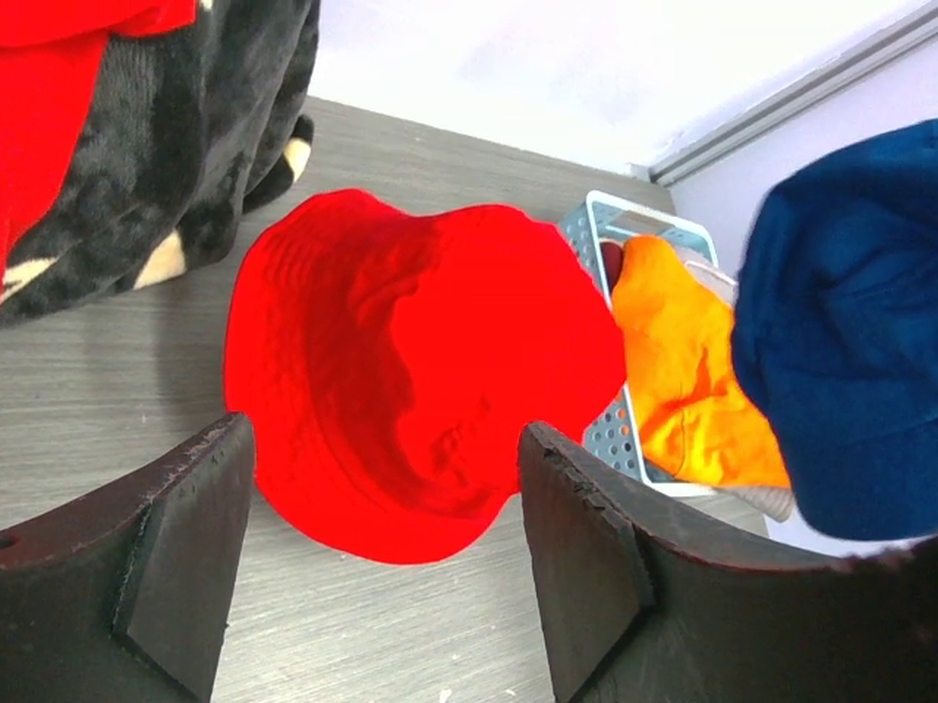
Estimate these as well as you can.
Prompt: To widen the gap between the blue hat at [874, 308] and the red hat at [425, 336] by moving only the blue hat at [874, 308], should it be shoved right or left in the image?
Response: right

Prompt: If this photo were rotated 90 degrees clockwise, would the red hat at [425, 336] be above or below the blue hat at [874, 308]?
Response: above

